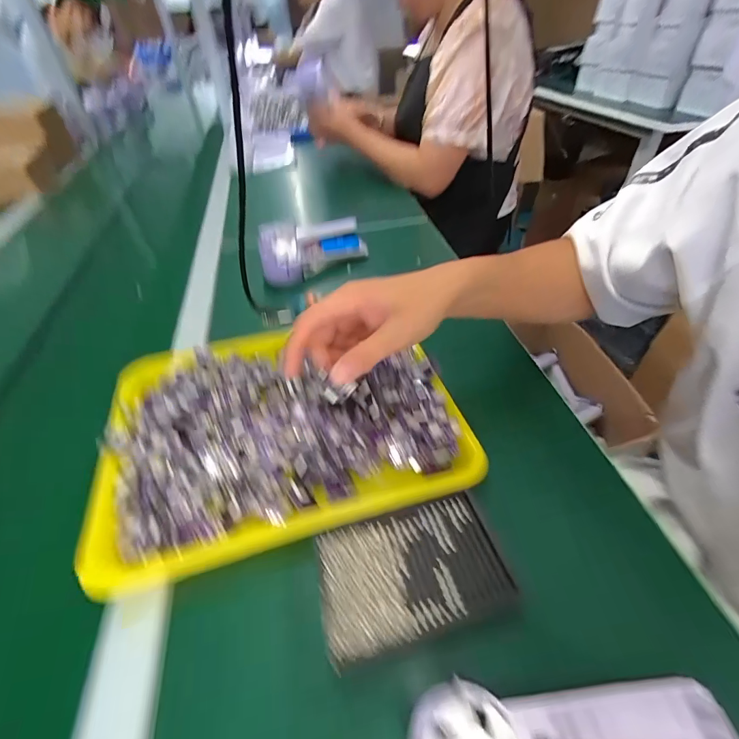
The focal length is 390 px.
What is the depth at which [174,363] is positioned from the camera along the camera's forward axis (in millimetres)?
428

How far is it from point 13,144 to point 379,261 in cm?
119.9

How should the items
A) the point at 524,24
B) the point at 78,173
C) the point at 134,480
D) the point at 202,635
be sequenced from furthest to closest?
1. the point at 78,173
2. the point at 524,24
3. the point at 202,635
4. the point at 134,480

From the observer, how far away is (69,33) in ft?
6.065

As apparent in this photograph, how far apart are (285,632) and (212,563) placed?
0.228 meters

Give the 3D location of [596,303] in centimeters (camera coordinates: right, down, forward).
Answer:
(23.9, -6.9, 40.7)

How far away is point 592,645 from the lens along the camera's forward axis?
0.410 meters

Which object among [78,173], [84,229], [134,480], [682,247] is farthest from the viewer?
[84,229]

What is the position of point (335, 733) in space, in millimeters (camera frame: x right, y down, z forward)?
(-35, 371, 393)

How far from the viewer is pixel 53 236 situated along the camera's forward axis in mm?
1090

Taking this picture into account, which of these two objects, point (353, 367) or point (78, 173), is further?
point (78, 173)

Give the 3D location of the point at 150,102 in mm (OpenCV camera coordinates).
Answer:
(-1036, -1262, 1823)

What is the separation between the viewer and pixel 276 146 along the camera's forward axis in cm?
112.4

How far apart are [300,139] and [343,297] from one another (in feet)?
3.271

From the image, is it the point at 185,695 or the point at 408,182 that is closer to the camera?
the point at 185,695

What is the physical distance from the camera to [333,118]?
0.969 metres

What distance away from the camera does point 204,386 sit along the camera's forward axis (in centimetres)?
41.3

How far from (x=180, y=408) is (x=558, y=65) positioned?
199.6 centimetres

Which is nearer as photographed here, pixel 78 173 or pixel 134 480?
pixel 134 480

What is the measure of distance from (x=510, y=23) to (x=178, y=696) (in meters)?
1.117

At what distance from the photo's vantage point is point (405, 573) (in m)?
0.292

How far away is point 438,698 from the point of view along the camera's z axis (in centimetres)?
22.4

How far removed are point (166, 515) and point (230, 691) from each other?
23.3 centimetres
